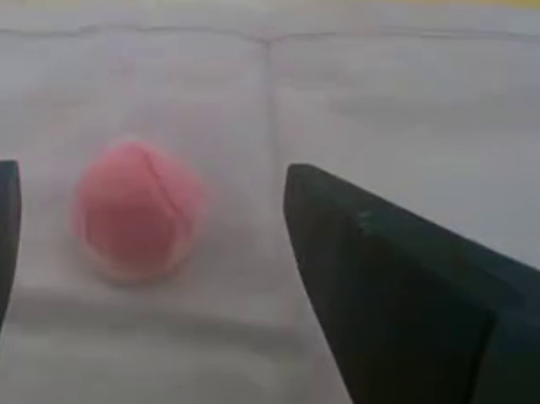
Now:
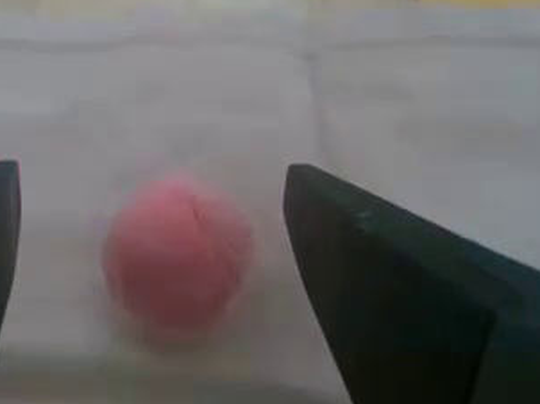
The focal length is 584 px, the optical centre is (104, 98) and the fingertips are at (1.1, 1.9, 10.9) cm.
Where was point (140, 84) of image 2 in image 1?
[113, 66]
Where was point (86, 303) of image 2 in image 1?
[58, 247]
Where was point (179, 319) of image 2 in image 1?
[139, 258]
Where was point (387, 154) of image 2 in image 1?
[328, 130]
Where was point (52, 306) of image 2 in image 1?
[30, 252]
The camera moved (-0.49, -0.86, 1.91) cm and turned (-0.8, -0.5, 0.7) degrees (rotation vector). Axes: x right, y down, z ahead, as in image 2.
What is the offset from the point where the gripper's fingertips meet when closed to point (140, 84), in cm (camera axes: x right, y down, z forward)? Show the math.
Match in image 1: (113, 66)
Lens distortion: small
With the camera's turn undone = (113, 66) rotated by (0.8, 0.5, -0.7) degrees = (118, 58)
Shift in y = 58 - 84 = -26 px
Pixels from centre = 58 - 98 = -40 px
Depth = (focal length × move down - pixels from centre × move ahead) / shift = (584 × (-0.86) - (-40) × 1.91) / (-26) = (-502.24 - (-76.4)) / (-26) = -425.84 / (-26) = 16.4 cm
Right of the camera = (x - centre x) × depth / focal length = (140 - 104) × 16.4 / 584 = 1.0 cm
Down from the camera = (y - centre y) × depth / focal length = (84 - 98) × 16.4 / 584 = -0.4 cm
Offset = (right, down, depth) - fingertips = (1.0, -0.4, 16.4) - (1.1, 1.9, 10.9) = (-0.1, -2.3, 5.5) cm
If I closed now, would that point be between the fingertips? no
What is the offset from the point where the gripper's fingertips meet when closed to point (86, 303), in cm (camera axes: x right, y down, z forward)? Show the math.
Match in image 1: (58, 247)
Lens distortion: small
With the camera's turn undone = (58, 247) rotated by (0.8, 0.5, -0.7) degrees = (65, 239)
Shift in y = 239 - 303 = -64 px
Pixels from centre = 239 - 98 = 141 px
Depth = (focal length × move down - pixels from centre × move ahead) / shift = (584 × (-0.86) - 141 × 1.91) / (-64) = (-502.24 - 269.31) / (-64) = -771.55 / (-64) = 12.1 cm
Right of the camera = (x - centre x) × depth / focal length = (86 - 104) × 12.1 / 584 = -0.4 cm
Down from the camera = (y - centre y) × depth / focal length = (303 - 98) × 12.1 / 584 = 4.2 cm
Offset = (right, down, depth) - fingertips = (-0.4, 4.2, 12.1) - (1.1, 1.9, 10.9) = (-1.5, 2.3, 1.2) cm
If I closed now, would that point be between the fingertips? no
